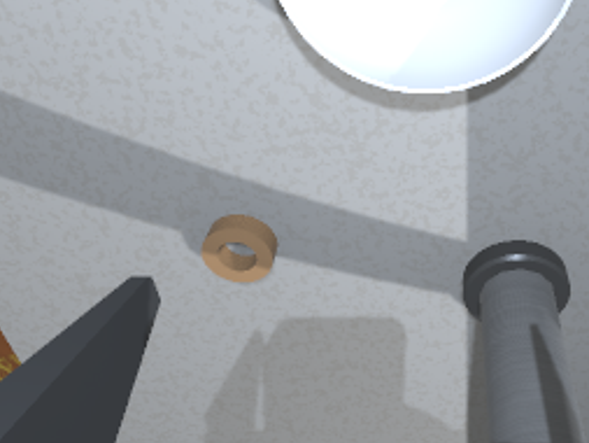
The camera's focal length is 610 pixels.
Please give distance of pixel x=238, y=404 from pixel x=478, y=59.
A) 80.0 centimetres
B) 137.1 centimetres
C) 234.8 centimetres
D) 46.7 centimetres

D

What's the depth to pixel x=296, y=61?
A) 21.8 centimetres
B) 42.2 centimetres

B

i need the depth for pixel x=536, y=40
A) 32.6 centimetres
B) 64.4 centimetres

A

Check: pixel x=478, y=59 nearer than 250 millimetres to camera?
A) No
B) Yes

A

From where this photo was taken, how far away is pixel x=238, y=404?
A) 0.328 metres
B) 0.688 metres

B

